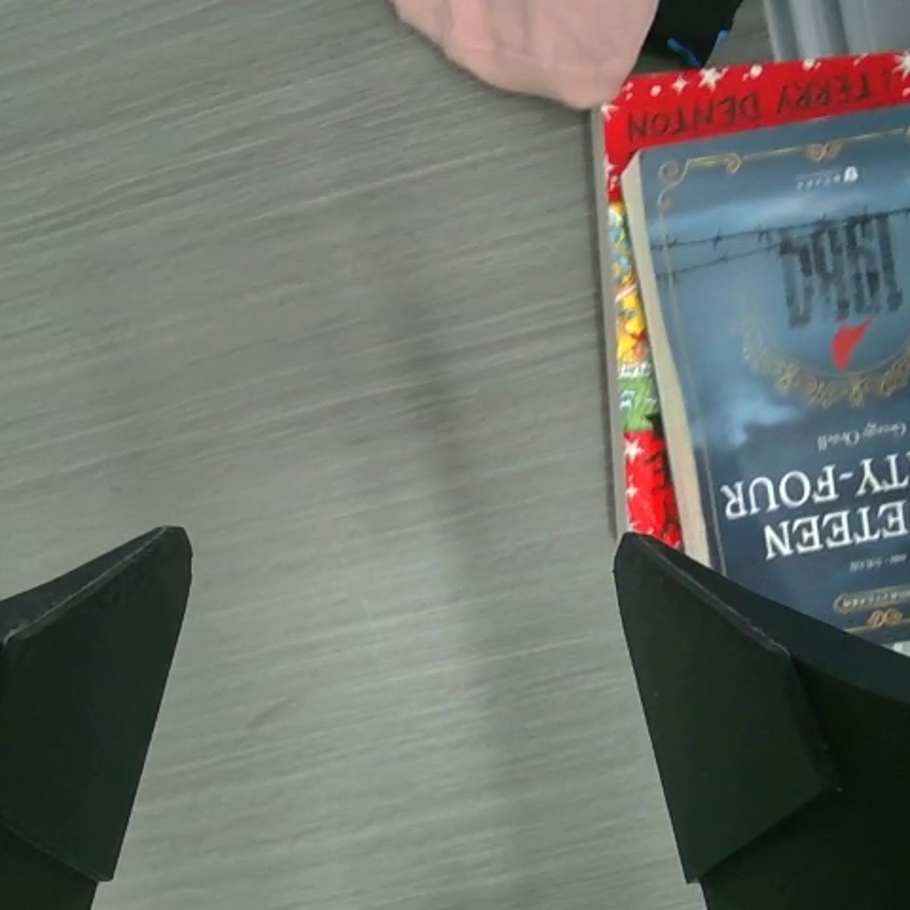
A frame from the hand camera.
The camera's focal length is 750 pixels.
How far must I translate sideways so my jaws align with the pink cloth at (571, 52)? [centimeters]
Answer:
6.5 centimeters right
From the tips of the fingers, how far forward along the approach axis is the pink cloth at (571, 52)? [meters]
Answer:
0.230 meters
